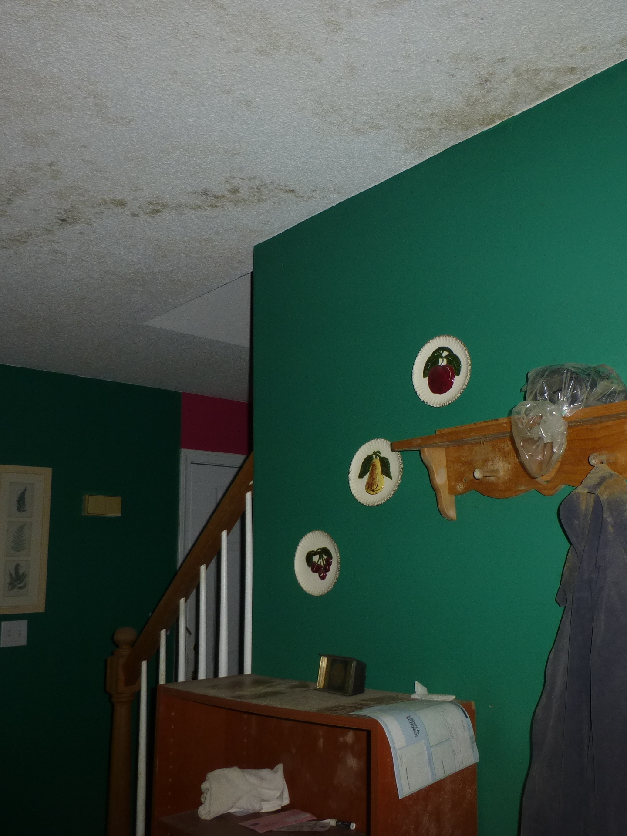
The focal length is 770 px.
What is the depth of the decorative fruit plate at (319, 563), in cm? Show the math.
Edges: (317, 530), (317, 595)
True size ≈ 17.4 cm
Size in the image = 595 - 530 = 65 px
Depth = focal length × true size / size in the image = 770 × 17.4 / 65 = 206.1 cm
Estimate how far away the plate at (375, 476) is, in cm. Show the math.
Edges: (375, 438), (375, 505)
True size ≈ 16.7 cm
Size in the image = 505 - 438 = 67 px
Depth = focal length × true size / size in the image = 770 × 16.7 / 67 = 191.9 cm
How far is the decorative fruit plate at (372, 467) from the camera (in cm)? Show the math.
Edges: (375, 438), (375, 505)
True size ≈ 16.7 cm
Size in the image = 505 - 438 = 67 px
Depth = focal length × true size / size in the image = 770 × 16.7 / 67 = 191.9 cm
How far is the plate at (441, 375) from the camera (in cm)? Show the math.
Edges: (441, 335), (441, 406)
True size ≈ 16.8 cm
Size in the image = 406 - 335 = 71 px
Depth = focal length × true size / size in the image = 770 × 16.8 / 71 = 182.2 cm
